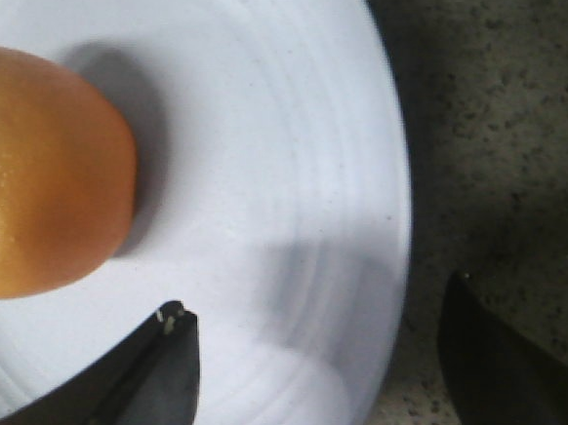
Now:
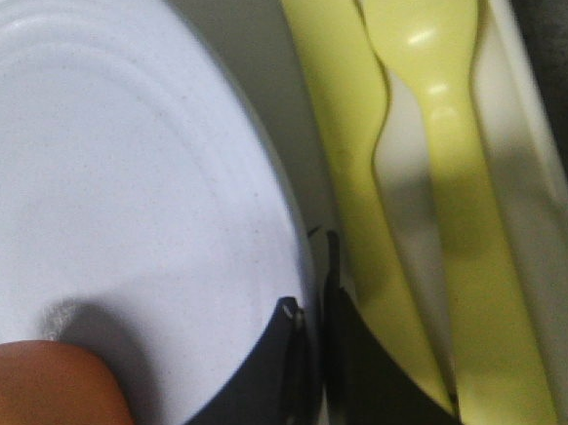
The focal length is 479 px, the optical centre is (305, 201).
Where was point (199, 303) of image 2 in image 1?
out of view
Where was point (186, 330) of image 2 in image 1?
out of view
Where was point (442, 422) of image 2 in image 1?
on the gripper
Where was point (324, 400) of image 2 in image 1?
on the gripper
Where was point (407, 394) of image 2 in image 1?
on the gripper
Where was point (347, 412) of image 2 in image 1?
on the gripper
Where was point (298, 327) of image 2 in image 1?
on the gripper
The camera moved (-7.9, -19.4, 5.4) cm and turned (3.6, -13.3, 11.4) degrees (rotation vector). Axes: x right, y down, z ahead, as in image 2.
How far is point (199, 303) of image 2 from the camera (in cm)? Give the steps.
In image 1: out of view, so can't triangulate
Estimated depth ≈ 14.5 cm
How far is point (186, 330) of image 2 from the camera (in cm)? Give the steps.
In image 1: out of view, so can't triangulate
Estimated depth ≈ 14.9 cm
